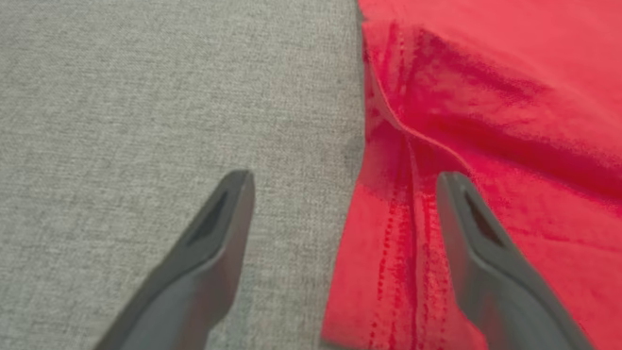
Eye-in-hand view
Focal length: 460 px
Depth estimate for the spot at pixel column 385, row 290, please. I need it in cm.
12.5 centimeters
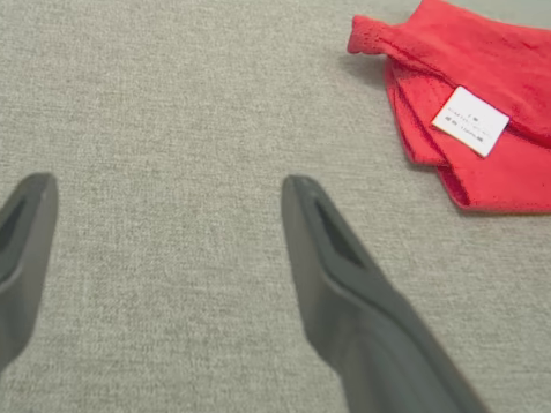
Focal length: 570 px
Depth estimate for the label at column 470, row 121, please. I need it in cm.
26.9 centimeters
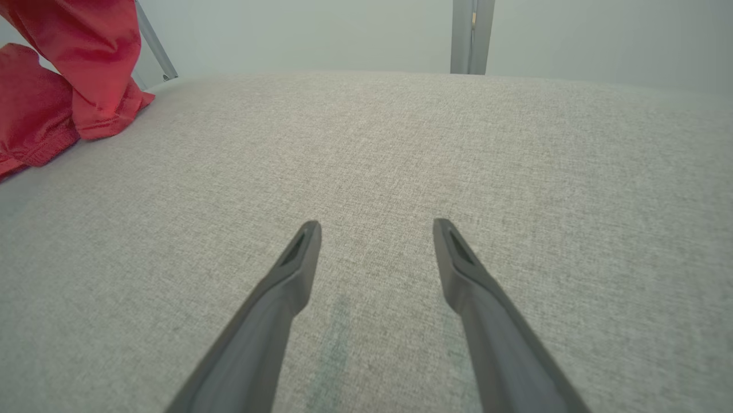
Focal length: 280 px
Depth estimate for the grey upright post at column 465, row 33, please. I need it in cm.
55.0 centimeters
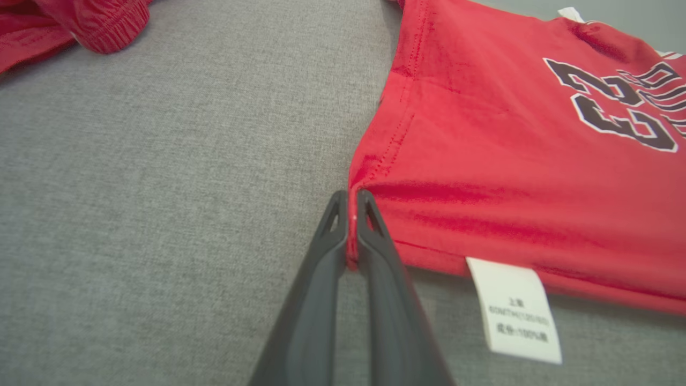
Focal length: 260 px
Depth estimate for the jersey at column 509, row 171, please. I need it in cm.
13.8 centimeters
